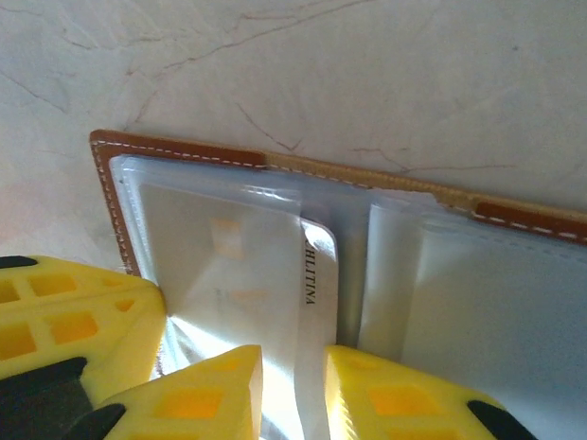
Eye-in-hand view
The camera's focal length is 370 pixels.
<question>Depth of point 391,364 from the viewer in cm? Round it. Leave out the unit.</question>
<answer>8</answer>
<question>Does point 212,294 appear deeper in the image than the worktop at pixel 387,71? Answer yes or no.</question>
<answer>Yes.</answer>
<question>Who's closer to the camera, point 389,84 or the card holder at pixel 179,149?</question>
<answer>point 389,84</answer>
<question>please estimate depth for point 486,325
Answer in cm. Round it. Leave out the unit.</question>
<answer>7</answer>
<question>Give me the direct distance from the worktop at pixel 387,71 to the whitish credit card at pixel 312,280. Answer in cm. Round it. Leave out the unit.</question>
<answer>5</answer>
<question>What's the range from the camera to the whitish credit card at pixel 312,280 in cm? Round it. Leave out the unit.</question>
<answer>8</answer>
<question>Relative to the camera, is point 72,37 farther off than point 467,164? Answer yes or no.</question>
<answer>Yes.</answer>
<question>Could you tell me how far apart point 212,294 and the card holder at pixel 179,149 really are in cm? Round it. Leave out the unit.</question>
<answer>4</answer>
